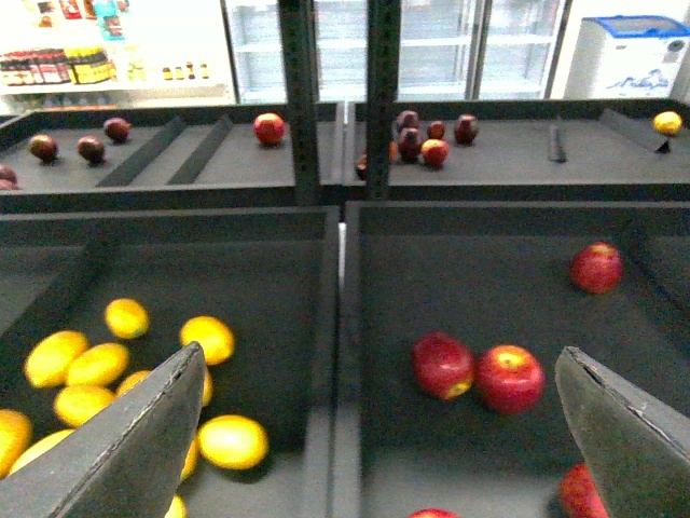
Is the point at 429,160 set back farther from the camera than the point at 436,357? True or false?
Answer: true
What is the distance between the camera and the point at 320,229, in centimeters? Round it.
Answer: around 90 cm
What's the straight distance from the point at 334,298 over to the point at 610,269, in centimeters? Round it.
Answer: around 48 cm
